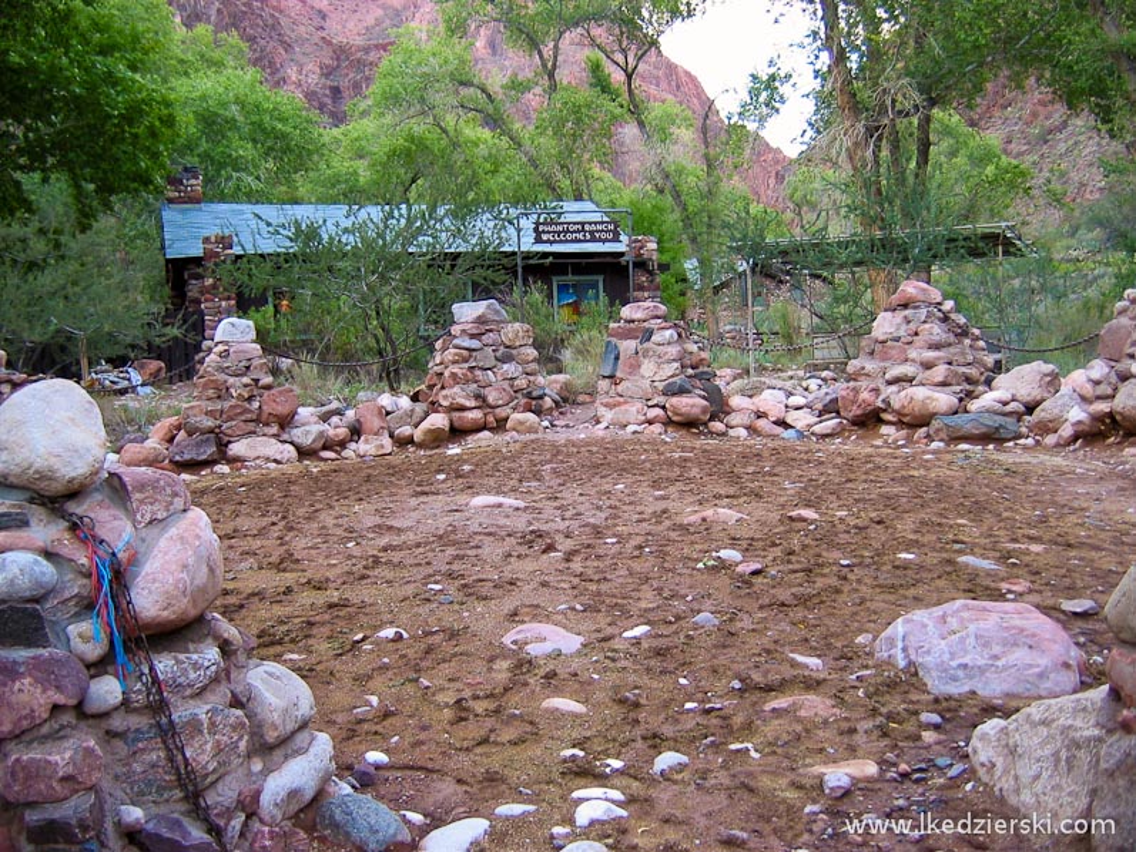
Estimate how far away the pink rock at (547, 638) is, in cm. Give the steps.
Edges: (500, 640), (584, 640)
True size ≈ 35.2 cm
Size in pixels = 584 - 500 = 84 px
Focal length ≈ 1010 px
Depth = focal length · true size / size in pixels = 1010 · 35.2 / 84 = 423.2 cm
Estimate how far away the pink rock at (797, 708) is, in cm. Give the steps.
Edges: (764, 705), (840, 713)
True size ≈ 26.3 cm
Size in pixels = √((840 - 764)² + (713 - 705)²) = 76 px
Depth = focal length · true size / size in pixels = 1010 · 26.3 / 76 = 349.5 cm
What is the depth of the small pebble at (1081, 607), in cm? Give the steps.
Edges: (1058, 607), (1100, 607)
True size ≈ 17.6 cm
Size in pixels = 1100 - 1058 = 42 px
Depth = focal length · true size / size in pixels = 1010 · 17.6 / 42 = 423.2 cm
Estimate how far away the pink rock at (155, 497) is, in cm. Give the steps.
Edges: (112, 483), (186, 483)
True size ≈ 19.6 cm
Size in pixels = 186 - 112 = 74 px
Depth = focal length · true size / size in pixels = 1010 · 19.6 / 74 = 267.5 cm
